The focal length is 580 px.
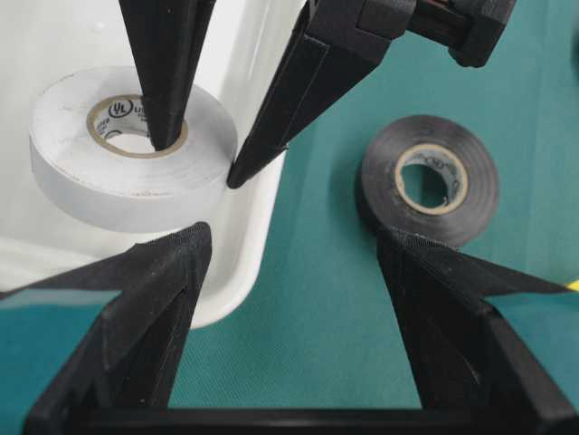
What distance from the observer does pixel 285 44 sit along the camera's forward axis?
27.6 centimetres

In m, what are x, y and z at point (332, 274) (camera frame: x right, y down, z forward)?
(0.025, 0.029, 0.277)

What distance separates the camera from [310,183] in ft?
0.949

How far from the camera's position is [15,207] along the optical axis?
0.269 metres

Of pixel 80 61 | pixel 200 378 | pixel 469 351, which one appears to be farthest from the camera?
pixel 80 61

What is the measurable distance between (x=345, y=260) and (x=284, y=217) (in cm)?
3.6

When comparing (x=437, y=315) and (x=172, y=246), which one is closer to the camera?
(x=437, y=315)

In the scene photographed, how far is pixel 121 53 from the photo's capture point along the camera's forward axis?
0.982 ft

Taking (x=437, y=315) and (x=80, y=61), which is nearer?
(x=437, y=315)

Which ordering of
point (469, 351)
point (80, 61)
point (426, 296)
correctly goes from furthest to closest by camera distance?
1. point (80, 61)
2. point (426, 296)
3. point (469, 351)

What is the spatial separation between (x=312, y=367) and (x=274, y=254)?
0.181 feet

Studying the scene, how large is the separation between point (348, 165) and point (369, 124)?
27mm

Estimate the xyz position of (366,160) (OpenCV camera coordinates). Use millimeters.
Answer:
(42, -25, 279)

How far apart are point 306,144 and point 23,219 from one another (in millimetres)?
141

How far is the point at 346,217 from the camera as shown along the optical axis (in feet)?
0.939

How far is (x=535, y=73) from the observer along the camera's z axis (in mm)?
325

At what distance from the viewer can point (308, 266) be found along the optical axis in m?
0.276

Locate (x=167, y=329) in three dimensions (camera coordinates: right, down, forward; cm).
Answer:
(-2.6, 2.7, 13.4)

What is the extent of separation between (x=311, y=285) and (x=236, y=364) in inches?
1.98

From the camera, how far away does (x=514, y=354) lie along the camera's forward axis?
0.082m

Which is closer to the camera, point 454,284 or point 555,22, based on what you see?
point 454,284

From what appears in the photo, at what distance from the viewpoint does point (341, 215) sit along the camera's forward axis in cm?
28.6
